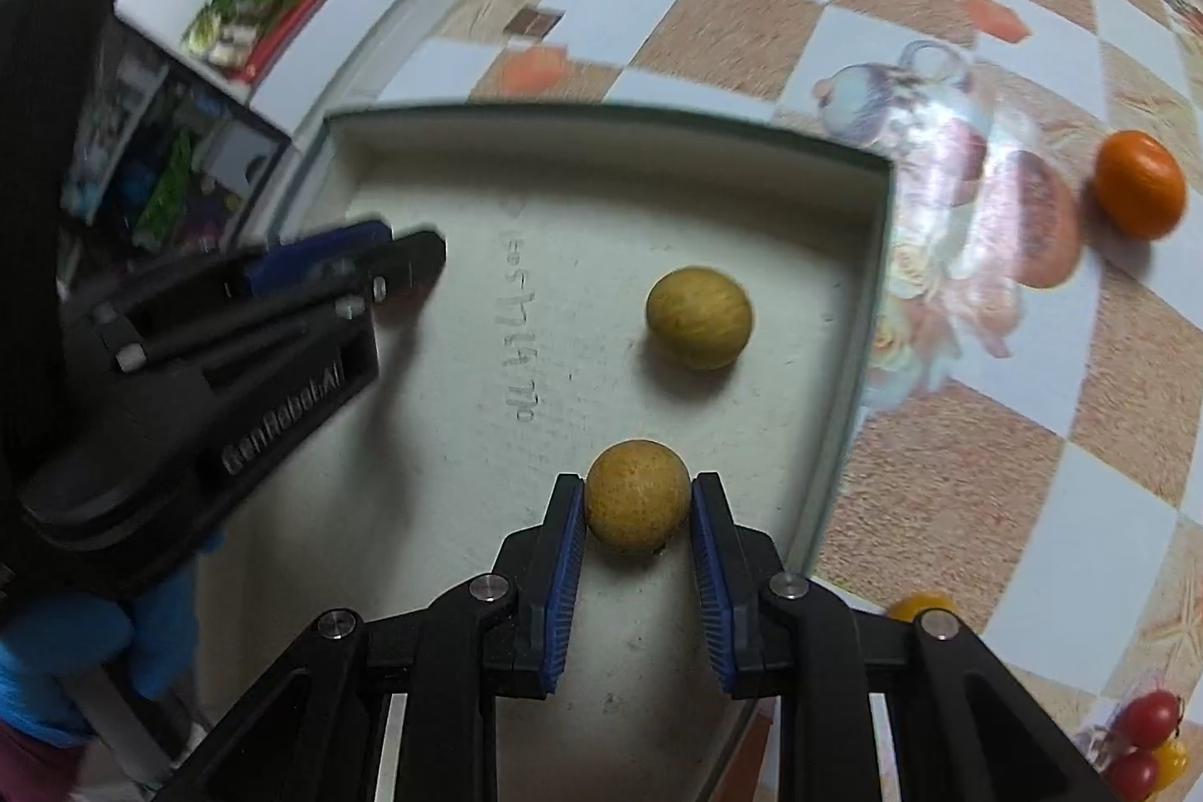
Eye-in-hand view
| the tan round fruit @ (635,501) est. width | 2.4 cm. |
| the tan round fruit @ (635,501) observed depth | 10.7 cm. |
